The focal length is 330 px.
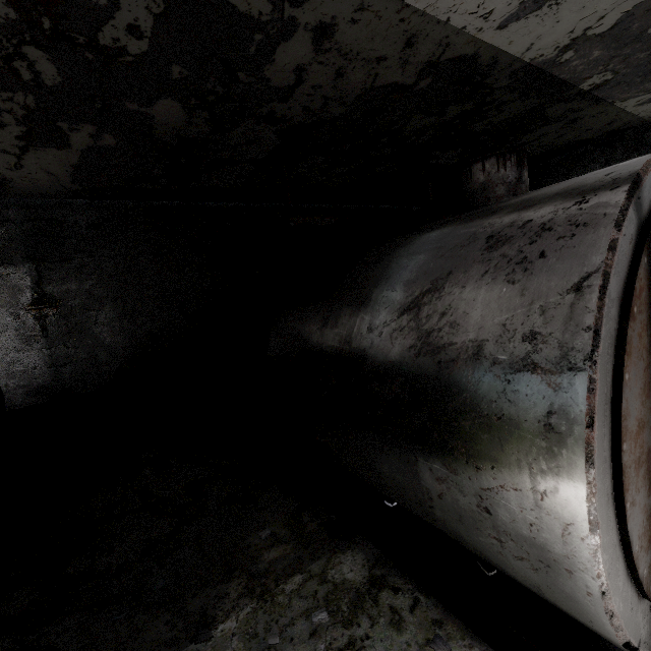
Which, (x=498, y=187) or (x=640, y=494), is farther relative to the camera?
(x=498, y=187)

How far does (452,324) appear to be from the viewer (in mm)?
2297

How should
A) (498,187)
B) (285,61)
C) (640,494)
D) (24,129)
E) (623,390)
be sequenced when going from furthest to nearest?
(24,129)
(285,61)
(498,187)
(640,494)
(623,390)

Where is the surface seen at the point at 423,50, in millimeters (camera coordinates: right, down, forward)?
(1672, -4686, 5543)

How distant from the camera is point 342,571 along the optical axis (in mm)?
3650

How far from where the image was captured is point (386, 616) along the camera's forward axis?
308 centimetres

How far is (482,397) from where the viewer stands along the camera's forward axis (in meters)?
2.02

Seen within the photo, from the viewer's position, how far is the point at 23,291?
30.0 feet

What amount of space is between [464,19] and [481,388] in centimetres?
600

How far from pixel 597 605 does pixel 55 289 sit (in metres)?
12.4

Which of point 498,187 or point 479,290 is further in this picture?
point 498,187

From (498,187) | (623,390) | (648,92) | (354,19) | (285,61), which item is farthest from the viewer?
(648,92)

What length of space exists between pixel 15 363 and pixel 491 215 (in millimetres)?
12019

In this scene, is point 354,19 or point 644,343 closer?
point 644,343

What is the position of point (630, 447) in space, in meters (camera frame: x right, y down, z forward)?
(1.62, 0.65, 1.73)

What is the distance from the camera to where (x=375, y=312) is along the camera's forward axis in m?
3.03

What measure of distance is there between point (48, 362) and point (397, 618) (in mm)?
10930

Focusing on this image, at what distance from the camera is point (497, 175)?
10.4 feet

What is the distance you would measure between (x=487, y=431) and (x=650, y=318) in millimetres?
1139

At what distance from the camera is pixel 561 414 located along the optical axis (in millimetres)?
1656

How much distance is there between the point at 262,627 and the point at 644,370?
383cm

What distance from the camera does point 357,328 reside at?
10.5ft

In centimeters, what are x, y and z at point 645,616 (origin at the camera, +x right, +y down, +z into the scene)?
(199, 182, 203)
